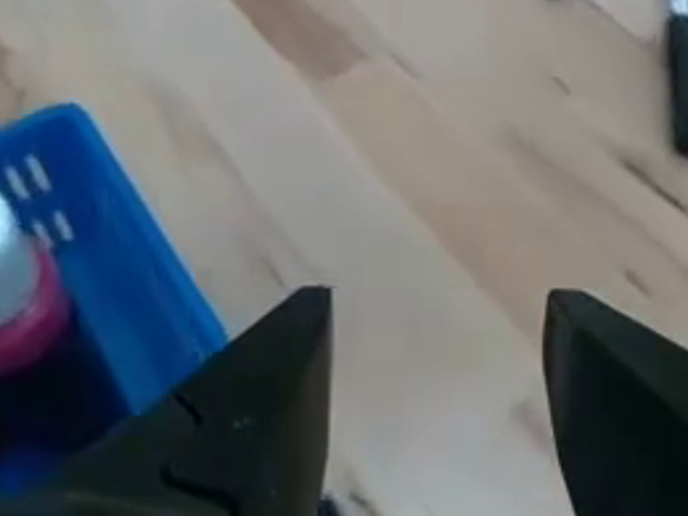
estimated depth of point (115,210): 25.5 centimeters
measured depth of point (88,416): 24.2 centimeters
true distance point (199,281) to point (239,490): 23.7 centimeters
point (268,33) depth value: 35.9 centimeters
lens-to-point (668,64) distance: 34.4 centimeters
